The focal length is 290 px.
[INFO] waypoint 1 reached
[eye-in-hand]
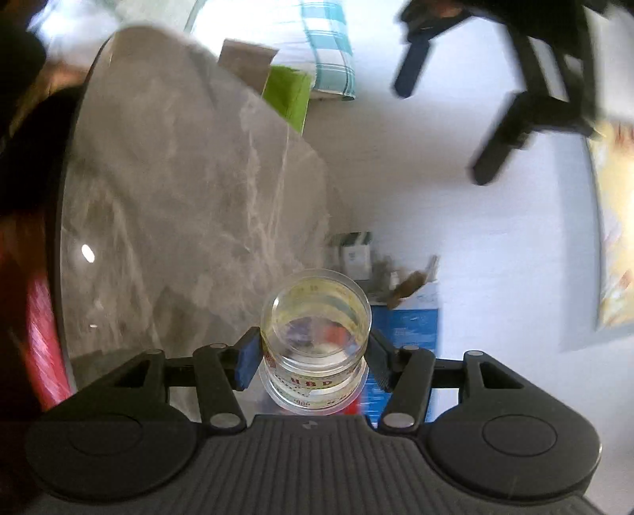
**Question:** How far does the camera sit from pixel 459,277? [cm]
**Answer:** That's 73.9 centimeters.

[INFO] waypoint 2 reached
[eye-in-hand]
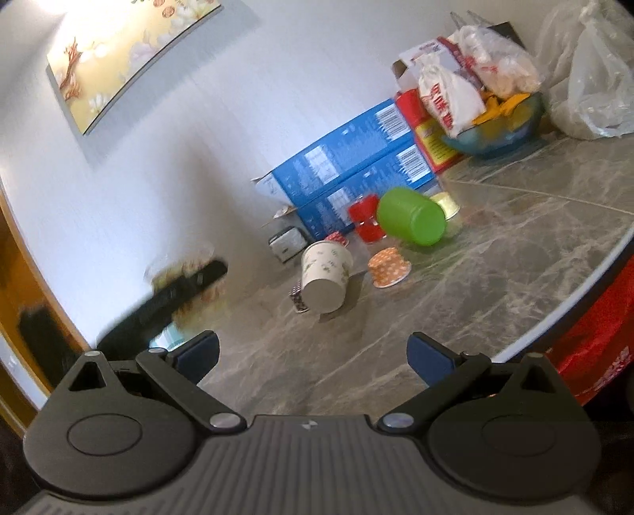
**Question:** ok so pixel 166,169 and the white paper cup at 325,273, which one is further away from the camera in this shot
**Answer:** It's pixel 166,169.

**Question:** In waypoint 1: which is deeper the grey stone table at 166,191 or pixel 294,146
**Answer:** That would be pixel 294,146.

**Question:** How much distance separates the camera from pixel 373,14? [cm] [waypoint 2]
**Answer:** Maybe 69.1 centimeters.

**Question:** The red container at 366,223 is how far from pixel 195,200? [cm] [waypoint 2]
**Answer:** 63.8 centimeters or so.

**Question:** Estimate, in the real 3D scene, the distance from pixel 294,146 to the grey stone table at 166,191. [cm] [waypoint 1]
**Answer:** Just about 26.2 centimeters.

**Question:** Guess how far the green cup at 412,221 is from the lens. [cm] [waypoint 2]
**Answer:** It's roughly 32.4 centimeters from the lens.

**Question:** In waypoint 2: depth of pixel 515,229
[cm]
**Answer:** About 24.8 centimeters.

